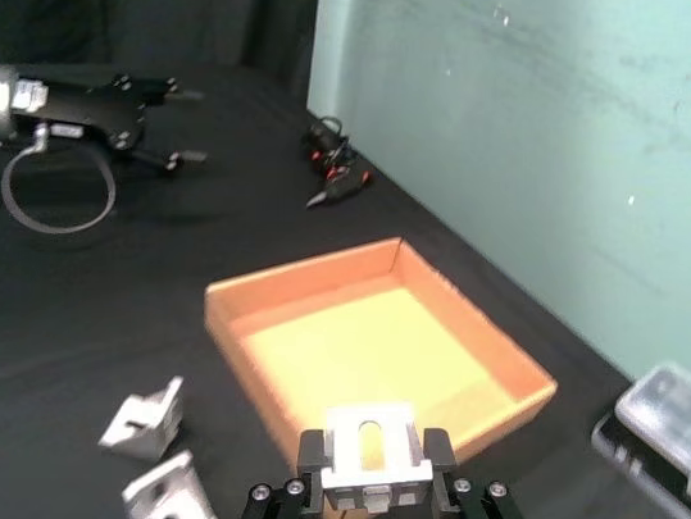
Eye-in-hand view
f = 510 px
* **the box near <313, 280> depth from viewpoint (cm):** 45.8
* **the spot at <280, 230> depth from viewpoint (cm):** 54.4
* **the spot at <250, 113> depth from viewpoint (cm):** 76.4
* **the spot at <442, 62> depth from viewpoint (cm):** 93.4
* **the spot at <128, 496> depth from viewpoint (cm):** 25.4
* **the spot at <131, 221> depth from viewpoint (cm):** 50.0
